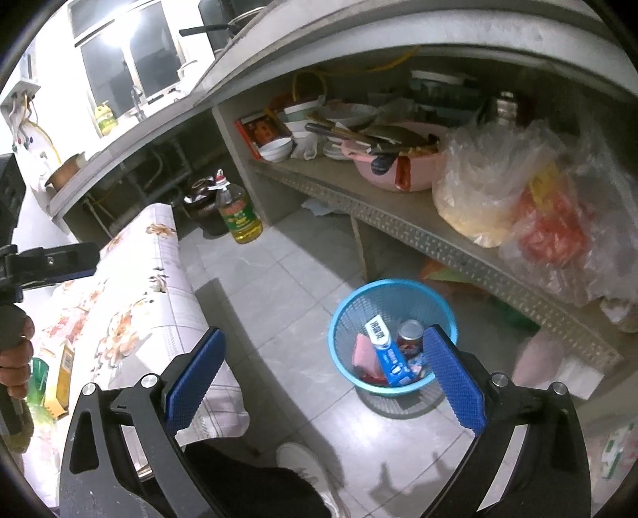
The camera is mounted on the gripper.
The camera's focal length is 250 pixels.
What's the distance to the box at <389, 355> from the camera position? (in cm) Roughly is fine.
=> 45 centimeters
The can at <411, 333> is how far from the camera? (in cm) Roughly is fine.
=> 48 centimeters
How far is the surface at <177, 145> to the can at <411, 333>? (in cm) Roughly is fine.
=> 150 centimeters
which one closer to camera, the surface at <407, 252> or the surface at <363, 423>?
=> the surface at <363, 423>
how far away is the surface at <260, 134> from the camera in this shot
(in cm) Roughly is fine.
=> 88 centimeters
How far away from the viewer does the surface at <462, 388> sit? (in cm) Roughly is fine.
=> 6 centimeters
does the surface at <224, 427> sit closer to the lens than the surface at <177, 145> does
=> yes
Along the viewing direction, how far away is the surface at <338, 428>? (in cm) Roughly is fine.
=> 51 centimeters
